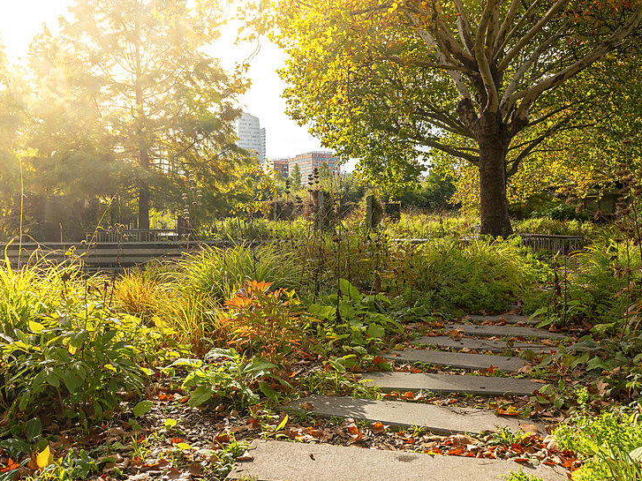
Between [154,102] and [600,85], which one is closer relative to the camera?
[600,85]

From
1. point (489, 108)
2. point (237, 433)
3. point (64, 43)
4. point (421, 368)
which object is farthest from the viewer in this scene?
point (64, 43)

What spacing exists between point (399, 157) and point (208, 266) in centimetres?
767

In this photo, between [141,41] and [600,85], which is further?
[141,41]

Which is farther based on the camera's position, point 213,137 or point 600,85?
point 213,137

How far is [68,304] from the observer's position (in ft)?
9.92

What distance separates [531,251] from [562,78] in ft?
12.0

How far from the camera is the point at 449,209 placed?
112ft

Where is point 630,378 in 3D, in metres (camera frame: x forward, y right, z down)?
(3.15, 1.91, 0.86)

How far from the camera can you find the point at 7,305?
291cm

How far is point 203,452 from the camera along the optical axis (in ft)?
8.40

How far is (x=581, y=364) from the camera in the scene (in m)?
3.71

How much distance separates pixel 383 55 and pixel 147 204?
1240cm

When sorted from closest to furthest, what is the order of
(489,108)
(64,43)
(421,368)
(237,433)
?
(237,433), (421,368), (489,108), (64,43)

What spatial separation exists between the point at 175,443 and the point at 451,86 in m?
11.4

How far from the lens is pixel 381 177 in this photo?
1282cm

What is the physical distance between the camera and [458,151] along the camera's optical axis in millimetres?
12835

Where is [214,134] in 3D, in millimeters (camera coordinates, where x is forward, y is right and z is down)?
(18752, -4079, -4018)

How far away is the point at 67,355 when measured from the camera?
102 inches

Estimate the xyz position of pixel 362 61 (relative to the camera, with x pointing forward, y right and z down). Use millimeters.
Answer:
(9052, 734, -3222)

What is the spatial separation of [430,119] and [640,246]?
926cm

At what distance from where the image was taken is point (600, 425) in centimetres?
198

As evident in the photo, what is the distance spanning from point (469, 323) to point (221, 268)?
2.75 m
